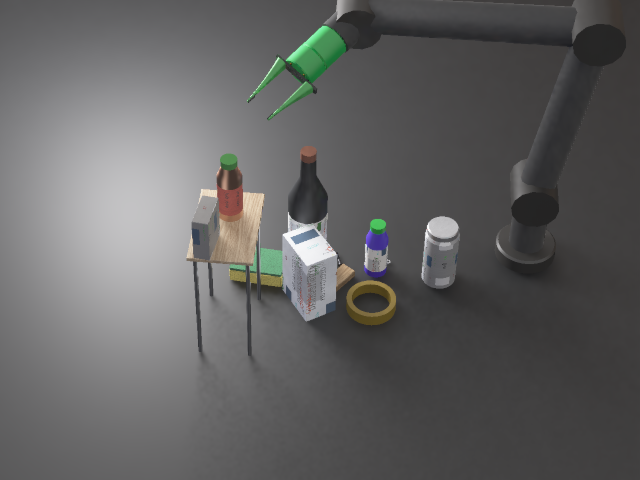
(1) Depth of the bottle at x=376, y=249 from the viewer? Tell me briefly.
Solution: The camera is 9.3ft from the bottle at x=376, y=249.
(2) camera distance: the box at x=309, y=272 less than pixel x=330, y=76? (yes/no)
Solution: Yes.
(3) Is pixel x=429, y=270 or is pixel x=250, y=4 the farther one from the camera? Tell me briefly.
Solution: Pixel x=250, y=4 is farther.
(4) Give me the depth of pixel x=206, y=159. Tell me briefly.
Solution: Maybe 10.3ft.
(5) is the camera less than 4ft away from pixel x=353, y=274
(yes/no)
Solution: No.
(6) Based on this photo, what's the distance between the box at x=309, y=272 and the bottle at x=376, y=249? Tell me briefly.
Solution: About 0.6ft, straight-line.
